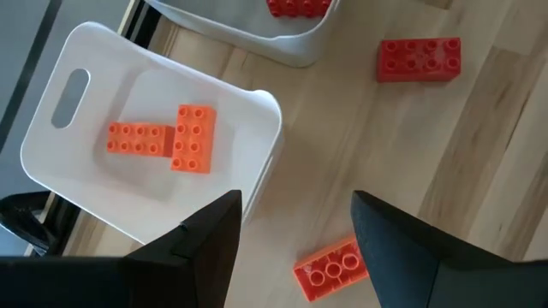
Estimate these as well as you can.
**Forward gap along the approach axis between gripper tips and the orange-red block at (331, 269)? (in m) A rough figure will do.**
approximately 0.09 meters

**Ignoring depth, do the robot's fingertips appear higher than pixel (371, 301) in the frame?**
yes

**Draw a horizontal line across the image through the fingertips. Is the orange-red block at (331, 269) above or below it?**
below

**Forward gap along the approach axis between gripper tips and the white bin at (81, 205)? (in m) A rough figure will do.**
approximately 0.09 meters

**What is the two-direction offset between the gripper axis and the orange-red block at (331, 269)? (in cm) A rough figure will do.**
right: 4 centimeters, down: 12 centimeters

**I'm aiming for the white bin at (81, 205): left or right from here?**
left

